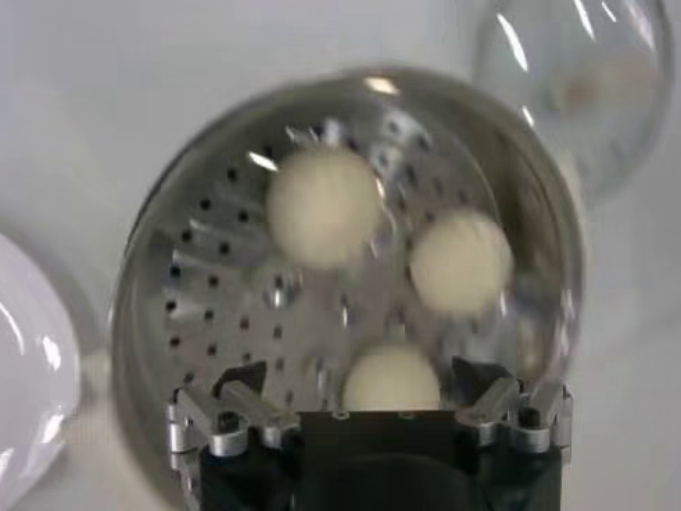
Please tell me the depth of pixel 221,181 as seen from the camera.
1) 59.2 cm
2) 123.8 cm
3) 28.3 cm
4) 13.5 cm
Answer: 3) 28.3 cm
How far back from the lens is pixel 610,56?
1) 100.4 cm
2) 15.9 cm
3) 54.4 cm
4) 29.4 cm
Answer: 3) 54.4 cm
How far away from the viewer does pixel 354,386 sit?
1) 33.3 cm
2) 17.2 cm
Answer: 1) 33.3 cm
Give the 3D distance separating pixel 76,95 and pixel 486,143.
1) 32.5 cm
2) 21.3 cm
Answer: 1) 32.5 cm
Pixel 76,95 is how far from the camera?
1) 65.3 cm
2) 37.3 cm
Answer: 2) 37.3 cm
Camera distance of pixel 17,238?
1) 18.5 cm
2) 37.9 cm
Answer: 2) 37.9 cm
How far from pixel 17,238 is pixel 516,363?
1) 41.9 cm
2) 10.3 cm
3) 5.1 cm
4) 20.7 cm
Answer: 1) 41.9 cm
